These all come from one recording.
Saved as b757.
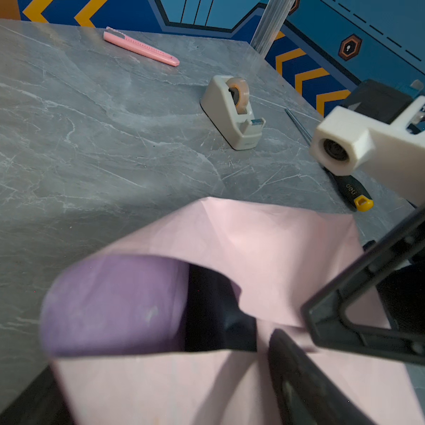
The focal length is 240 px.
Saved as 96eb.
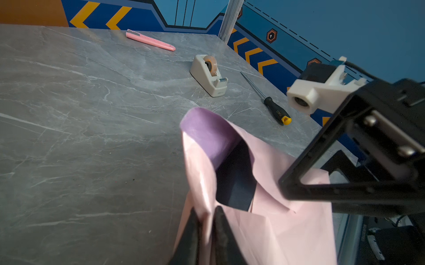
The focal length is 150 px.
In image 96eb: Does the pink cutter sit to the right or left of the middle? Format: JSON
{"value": "left"}

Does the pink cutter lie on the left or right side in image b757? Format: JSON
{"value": "left"}

